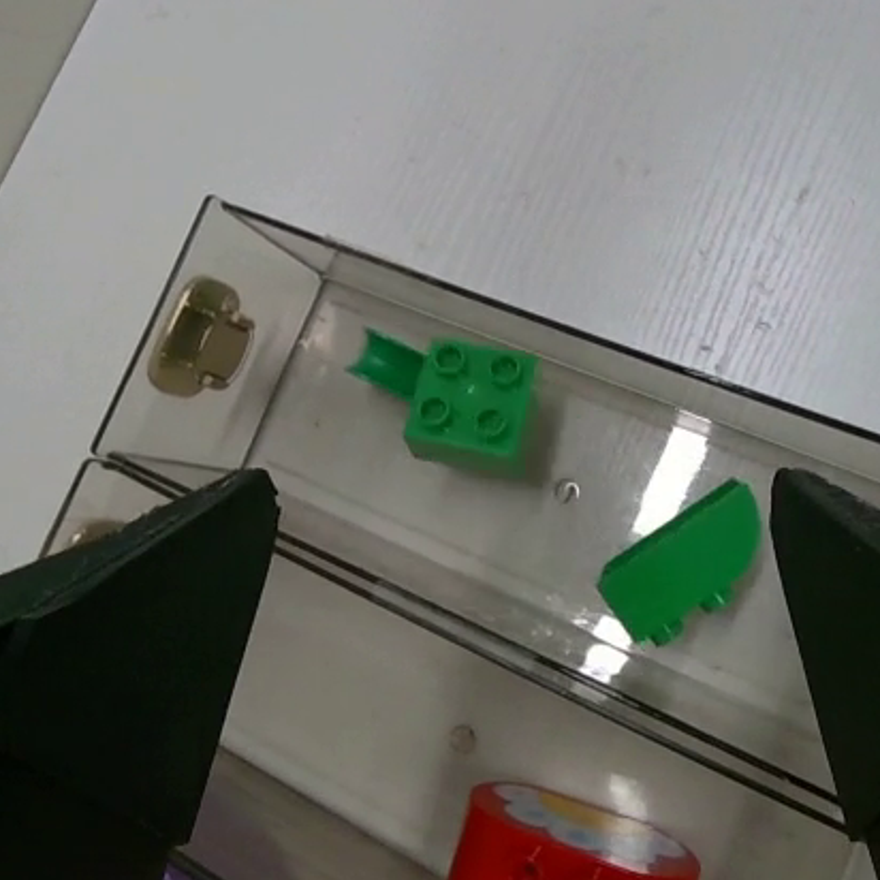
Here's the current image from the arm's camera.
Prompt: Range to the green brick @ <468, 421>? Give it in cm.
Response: approximately 23.3 cm

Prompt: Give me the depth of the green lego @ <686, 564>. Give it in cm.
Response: approximately 21.5 cm

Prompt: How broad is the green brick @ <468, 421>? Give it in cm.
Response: approximately 3.4 cm

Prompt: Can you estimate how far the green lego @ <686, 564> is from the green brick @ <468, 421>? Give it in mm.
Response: approximately 71 mm

